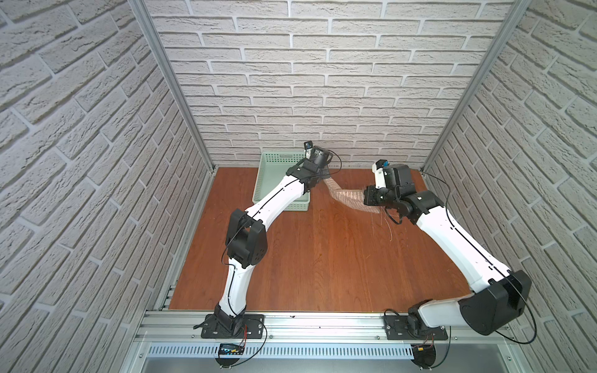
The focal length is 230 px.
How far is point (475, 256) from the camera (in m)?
0.445
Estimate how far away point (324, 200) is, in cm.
109.5
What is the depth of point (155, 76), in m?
0.813
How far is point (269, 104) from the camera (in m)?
0.987
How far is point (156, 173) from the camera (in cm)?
81.7
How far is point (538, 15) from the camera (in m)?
0.661
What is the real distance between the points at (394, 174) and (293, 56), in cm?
58.3
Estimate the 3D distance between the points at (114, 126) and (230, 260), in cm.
49.8
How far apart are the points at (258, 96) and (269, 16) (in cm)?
29.0
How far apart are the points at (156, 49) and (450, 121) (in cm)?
121.6
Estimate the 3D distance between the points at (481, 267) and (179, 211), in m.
1.043
